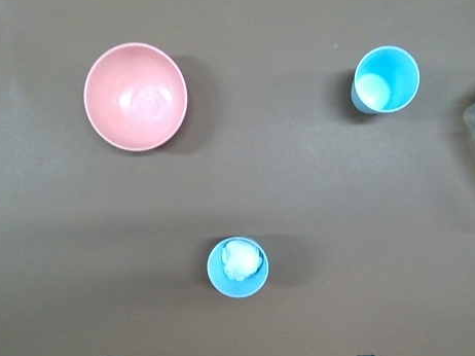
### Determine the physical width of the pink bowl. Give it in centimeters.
13.2 cm

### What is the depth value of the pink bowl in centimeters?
54.5 cm

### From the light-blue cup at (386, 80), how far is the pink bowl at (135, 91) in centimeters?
34.2 cm

